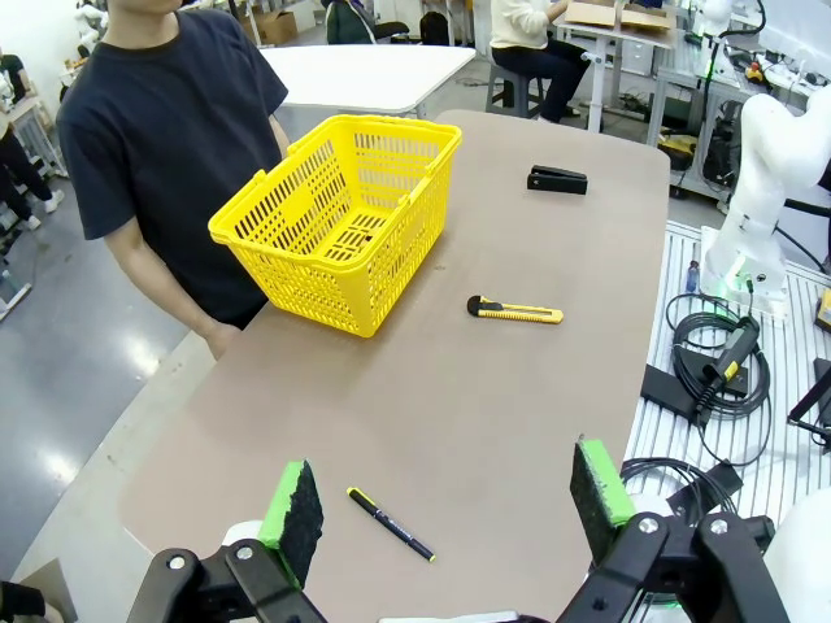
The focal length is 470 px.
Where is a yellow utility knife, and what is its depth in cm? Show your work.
Pixel: (483, 308)
Opposite edges: (467, 304), (563, 316)
Apparent size = √((563 − 467)² + (316 − 304)²) = 97 px
Actual size ≈ 14.5 cm
Depth = focal length × actual size ÷ apparent size = 470 × 14.5 ÷ 97 = 70.3 cm
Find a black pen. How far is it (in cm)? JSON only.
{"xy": [356, 493], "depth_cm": 53.3}
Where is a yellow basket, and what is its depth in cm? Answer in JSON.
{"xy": [333, 230], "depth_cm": 84.5}
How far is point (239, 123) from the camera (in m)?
0.77
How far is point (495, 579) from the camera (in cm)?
45.9
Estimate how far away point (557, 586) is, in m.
0.44
